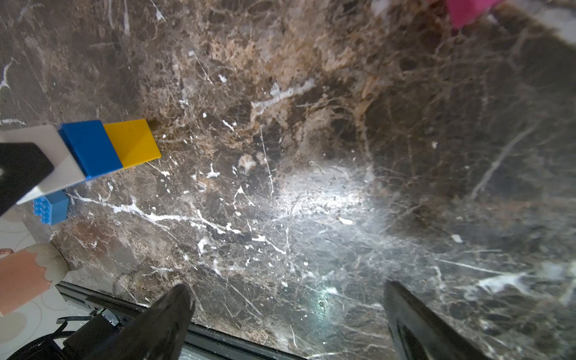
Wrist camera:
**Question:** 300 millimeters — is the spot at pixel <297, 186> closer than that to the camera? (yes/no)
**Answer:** yes

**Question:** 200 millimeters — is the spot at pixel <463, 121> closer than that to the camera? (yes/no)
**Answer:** yes

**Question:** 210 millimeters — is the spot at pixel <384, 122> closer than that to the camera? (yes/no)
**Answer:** yes

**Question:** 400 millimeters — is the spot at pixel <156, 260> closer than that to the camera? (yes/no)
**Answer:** yes

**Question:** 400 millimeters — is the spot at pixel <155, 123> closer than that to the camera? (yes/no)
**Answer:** yes

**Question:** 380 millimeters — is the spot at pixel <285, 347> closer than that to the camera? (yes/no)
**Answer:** yes

